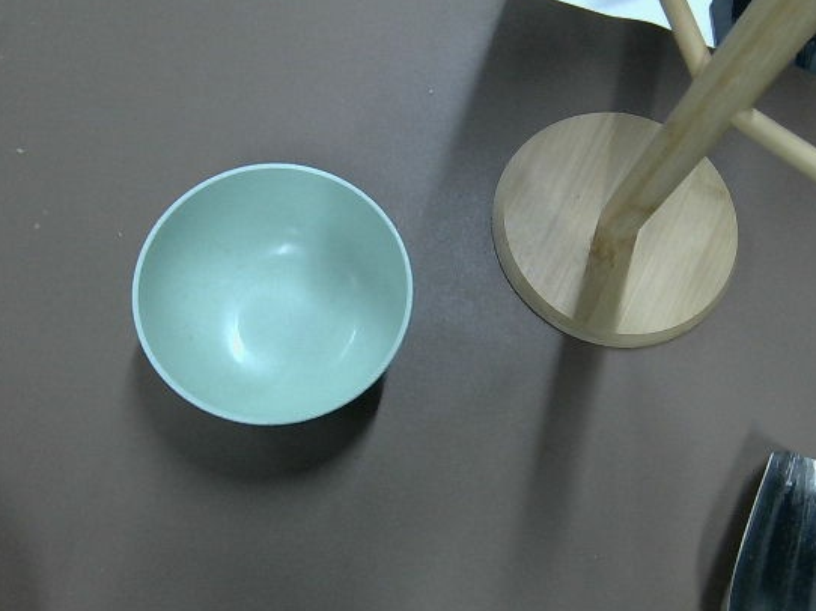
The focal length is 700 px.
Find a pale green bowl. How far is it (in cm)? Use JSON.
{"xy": [273, 282], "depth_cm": 38.7}
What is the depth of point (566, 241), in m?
0.408
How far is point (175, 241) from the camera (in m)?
0.351
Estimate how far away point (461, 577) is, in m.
0.364
